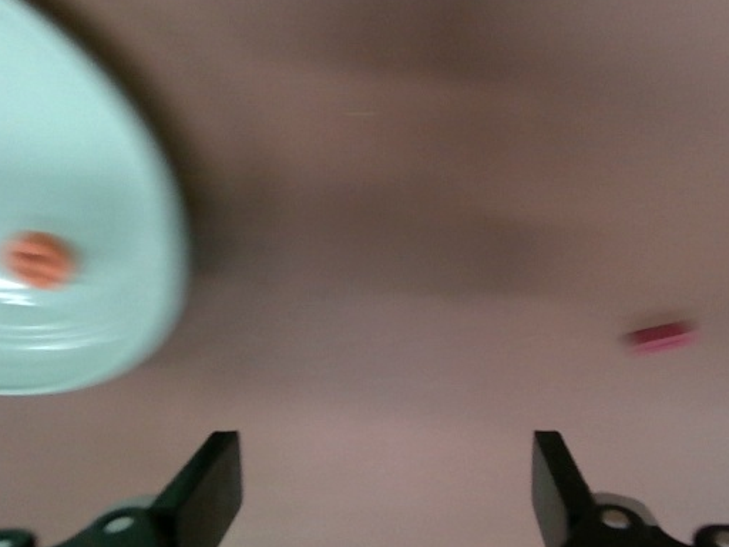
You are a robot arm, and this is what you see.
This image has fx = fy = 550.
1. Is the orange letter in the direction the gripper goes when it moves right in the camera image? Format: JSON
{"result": "no"}
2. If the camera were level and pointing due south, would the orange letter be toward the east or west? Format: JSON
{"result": "east"}
